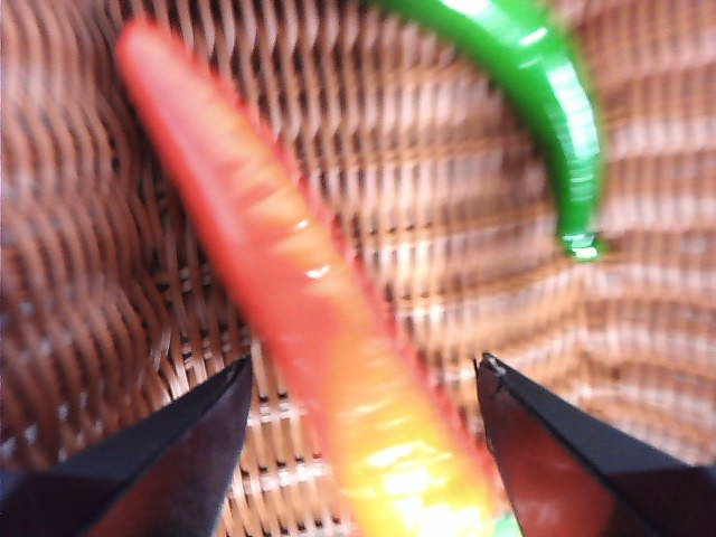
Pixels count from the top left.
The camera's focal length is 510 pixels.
the slim green vegetable at <508, 36> left/right of gripper: Right
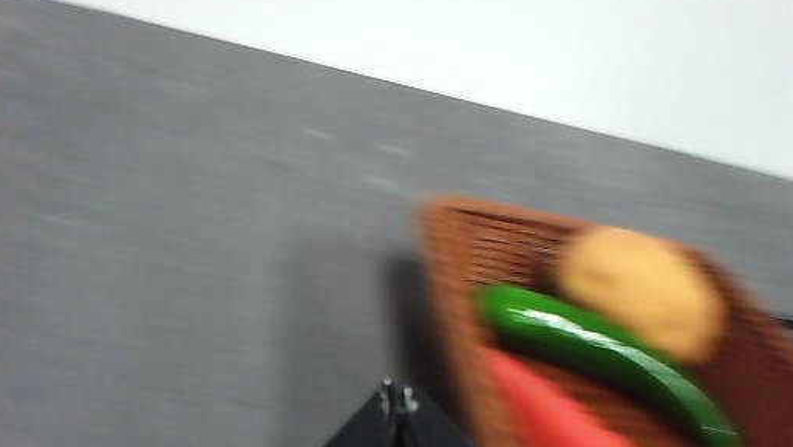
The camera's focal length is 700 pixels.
the slim green vegetable at <532, 324> left/right of gripper: Right
